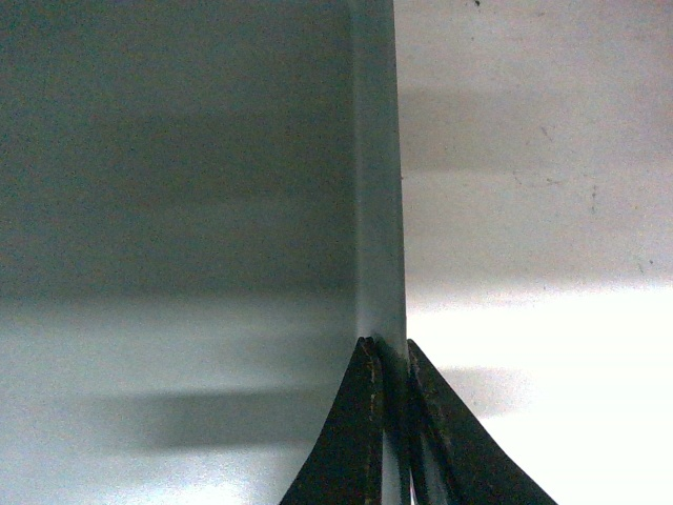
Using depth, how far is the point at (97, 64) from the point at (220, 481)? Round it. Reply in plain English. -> Best guess: 12 cm.
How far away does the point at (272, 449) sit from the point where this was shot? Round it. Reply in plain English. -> The depth is 10 cm.
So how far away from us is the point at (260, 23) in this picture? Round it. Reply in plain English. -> 12 cm.
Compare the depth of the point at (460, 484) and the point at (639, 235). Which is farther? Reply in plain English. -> It would be the point at (639, 235).
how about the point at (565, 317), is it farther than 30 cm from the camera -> No.
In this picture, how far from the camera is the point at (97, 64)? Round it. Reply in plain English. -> 12 cm, roughly.
